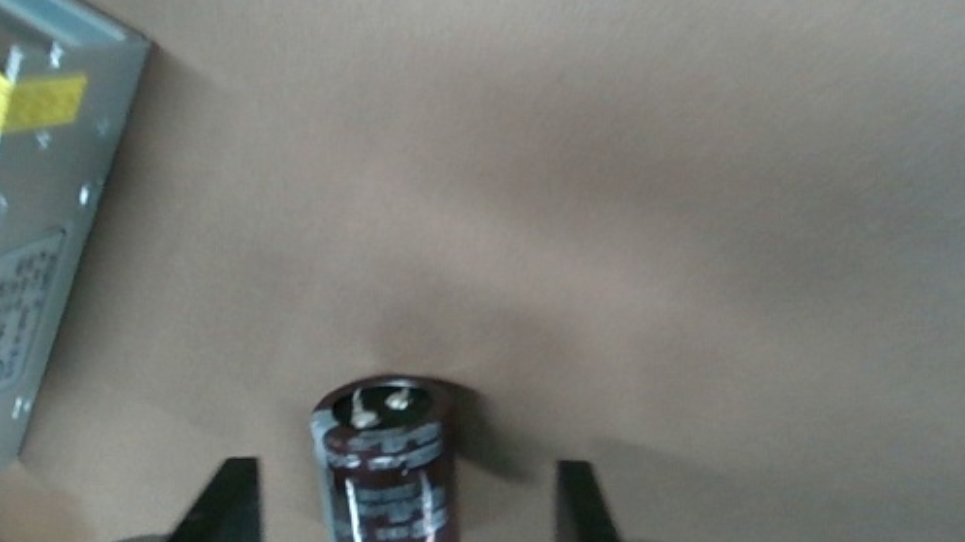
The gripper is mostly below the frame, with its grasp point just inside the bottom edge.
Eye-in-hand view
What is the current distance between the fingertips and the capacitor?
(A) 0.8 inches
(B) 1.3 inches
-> A
